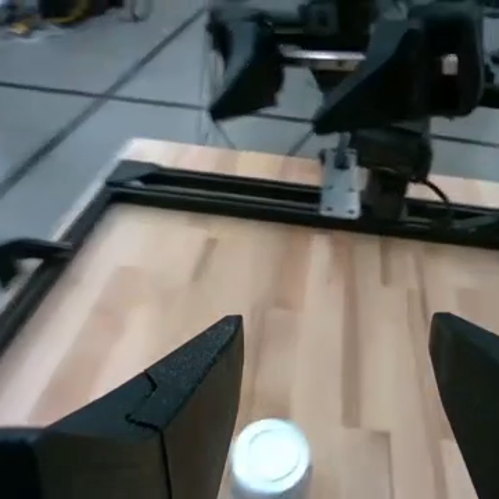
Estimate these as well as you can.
- What's the along-axis gap between the gripper tips and the jar lid at (269, 458), in centimetres?
= 10.4
- The jar lid at (269, 458) right of the gripper?
= no
- Do the fingers need to come up or go down in the wrist cam's view to aim at the jar lid at (269, 458)?
= down
